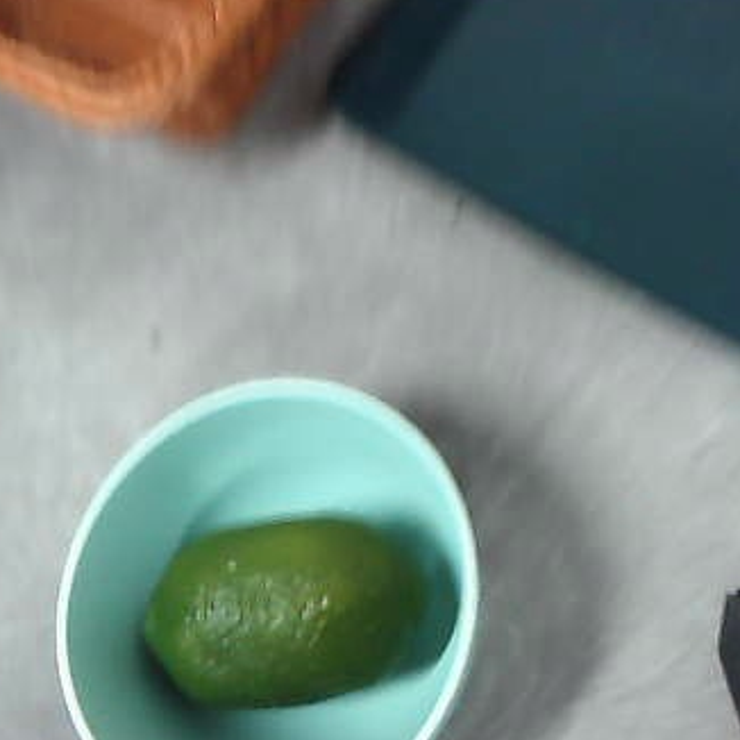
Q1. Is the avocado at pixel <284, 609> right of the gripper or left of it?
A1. Left

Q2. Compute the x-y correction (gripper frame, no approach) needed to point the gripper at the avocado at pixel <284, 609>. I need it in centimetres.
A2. Left by 1.6 cm; down by 8.1 cm

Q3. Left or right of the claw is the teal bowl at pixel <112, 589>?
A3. Left

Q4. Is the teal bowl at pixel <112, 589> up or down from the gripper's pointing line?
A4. Down

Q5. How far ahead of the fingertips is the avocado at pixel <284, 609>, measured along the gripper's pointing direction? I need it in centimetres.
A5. Roughly 12.4 cm

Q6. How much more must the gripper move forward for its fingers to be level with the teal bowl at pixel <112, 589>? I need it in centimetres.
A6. Roughly 14.9 cm

